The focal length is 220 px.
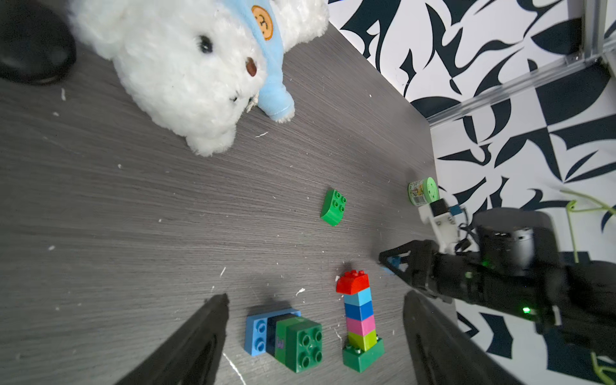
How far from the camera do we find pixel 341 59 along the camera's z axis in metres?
0.497

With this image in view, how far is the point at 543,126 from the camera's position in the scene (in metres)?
0.645

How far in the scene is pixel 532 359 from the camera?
1.870 feet

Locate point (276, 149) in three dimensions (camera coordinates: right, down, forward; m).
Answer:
(-0.055, -0.050, 0.321)

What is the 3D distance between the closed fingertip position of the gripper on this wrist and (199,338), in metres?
0.045

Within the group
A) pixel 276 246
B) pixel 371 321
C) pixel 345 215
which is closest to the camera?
pixel 276 246

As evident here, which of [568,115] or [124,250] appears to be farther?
[568,115]

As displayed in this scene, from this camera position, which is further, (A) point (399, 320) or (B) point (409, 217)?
(B) point (409, 217)

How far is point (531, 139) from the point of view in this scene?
0.657 meters

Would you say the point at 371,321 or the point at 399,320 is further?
the point at 399,320

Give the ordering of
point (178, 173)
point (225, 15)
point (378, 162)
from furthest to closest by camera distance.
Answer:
point (378, 162) → point (178, 173) → point (225, 15)

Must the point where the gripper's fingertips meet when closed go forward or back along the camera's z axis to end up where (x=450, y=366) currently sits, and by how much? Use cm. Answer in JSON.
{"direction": "back", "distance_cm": 3.5}

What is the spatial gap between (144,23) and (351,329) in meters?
0.407

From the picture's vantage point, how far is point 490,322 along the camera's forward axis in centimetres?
64.3

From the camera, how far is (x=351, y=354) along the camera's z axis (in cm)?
31.2

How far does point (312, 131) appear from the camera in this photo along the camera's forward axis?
1.250ft

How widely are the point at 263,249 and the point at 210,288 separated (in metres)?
0.071

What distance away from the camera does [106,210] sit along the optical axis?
0.187 meters

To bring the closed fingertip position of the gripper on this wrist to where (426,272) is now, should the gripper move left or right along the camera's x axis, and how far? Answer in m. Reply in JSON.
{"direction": "right", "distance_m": 0.158}

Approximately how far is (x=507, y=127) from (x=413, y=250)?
664 millimetres

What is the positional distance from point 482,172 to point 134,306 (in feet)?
3.003

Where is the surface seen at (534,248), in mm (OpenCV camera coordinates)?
(235, 63, 228)

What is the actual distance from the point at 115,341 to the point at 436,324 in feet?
0.784

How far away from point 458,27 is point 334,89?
38.9cm

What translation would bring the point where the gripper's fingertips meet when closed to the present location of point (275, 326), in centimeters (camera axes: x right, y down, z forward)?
(-4.1, 9.2, 13.7)

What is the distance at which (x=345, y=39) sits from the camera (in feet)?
1.741

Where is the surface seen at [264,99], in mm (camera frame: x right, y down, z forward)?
(-63, -103, 276)
